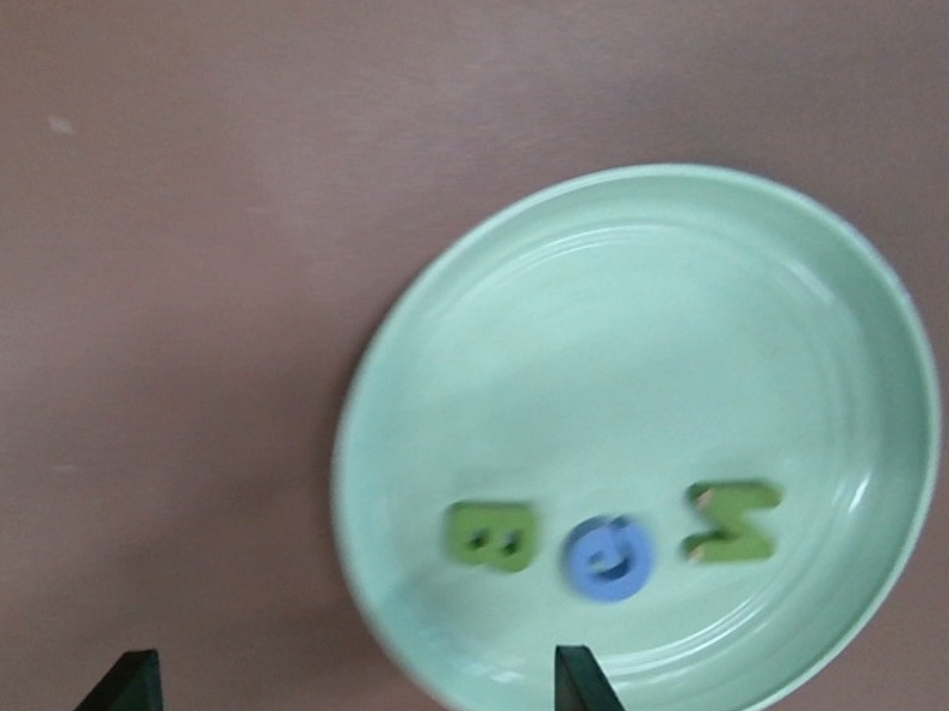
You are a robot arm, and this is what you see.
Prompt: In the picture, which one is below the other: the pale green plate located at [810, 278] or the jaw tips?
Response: The jaw tips.

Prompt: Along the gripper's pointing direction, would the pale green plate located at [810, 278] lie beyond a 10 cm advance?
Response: No.

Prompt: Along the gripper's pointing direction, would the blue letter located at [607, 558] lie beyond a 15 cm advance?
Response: No.

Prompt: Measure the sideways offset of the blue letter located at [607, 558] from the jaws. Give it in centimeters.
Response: 8.6 cm to the right.

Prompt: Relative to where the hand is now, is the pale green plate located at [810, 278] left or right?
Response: Right.

